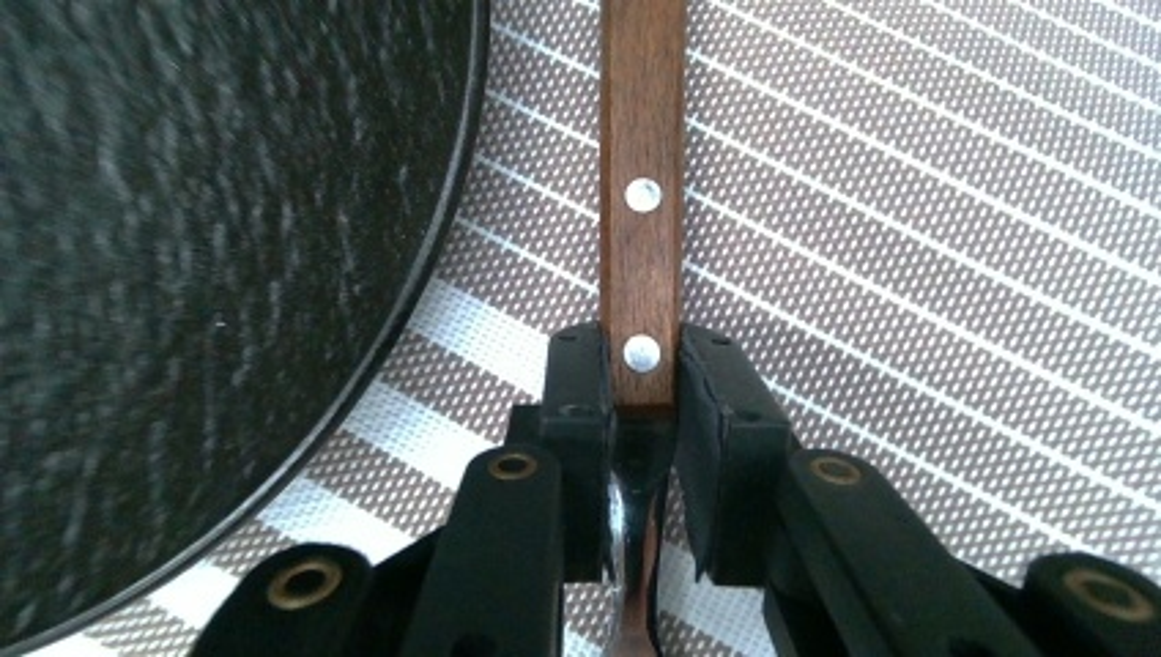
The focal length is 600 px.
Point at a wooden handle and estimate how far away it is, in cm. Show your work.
Location: (650, 264)
Edge pixels: (602, 205), (684, 207)
Apparent size = √((684 − 602)² + (207 − 205)²) = 82 px
Actual size ≈ 1.2 cm
Distance from the camera = focal length × actual size ÷ apparent size = 600 × 1.2 ÷ 82 = 8.8 cm
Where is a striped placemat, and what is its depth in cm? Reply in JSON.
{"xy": [924, 149], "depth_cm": 11.8}
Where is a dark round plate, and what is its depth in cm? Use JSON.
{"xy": [236, 135], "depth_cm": 11.1}
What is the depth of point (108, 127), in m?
0.115
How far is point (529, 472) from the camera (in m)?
0.067
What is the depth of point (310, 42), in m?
0.109
